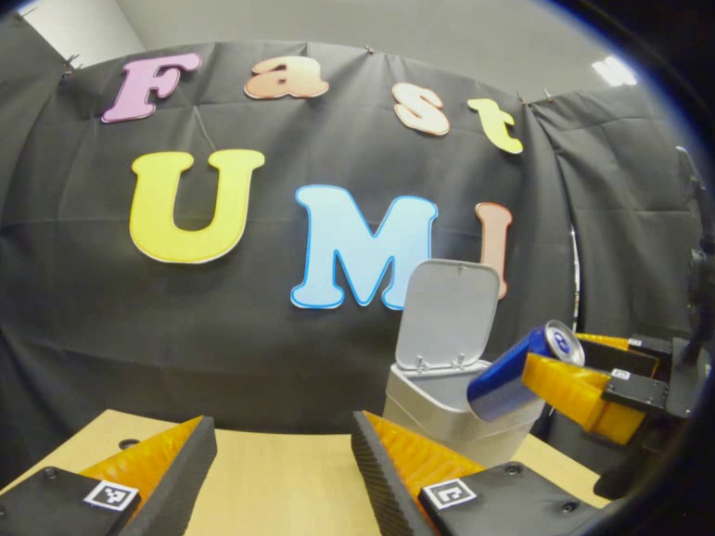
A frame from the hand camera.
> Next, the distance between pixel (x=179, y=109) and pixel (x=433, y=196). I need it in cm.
Estimated: 77.7 cm.
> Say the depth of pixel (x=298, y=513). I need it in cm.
Its depth is about 33.9 cm.
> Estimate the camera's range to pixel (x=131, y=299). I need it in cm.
Around 54.7 cm.
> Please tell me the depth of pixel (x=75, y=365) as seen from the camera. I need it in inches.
18.5 in, roughly.
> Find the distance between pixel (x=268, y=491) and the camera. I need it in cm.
Estimated at 38.7 cm.
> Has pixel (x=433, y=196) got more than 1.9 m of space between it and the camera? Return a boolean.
False
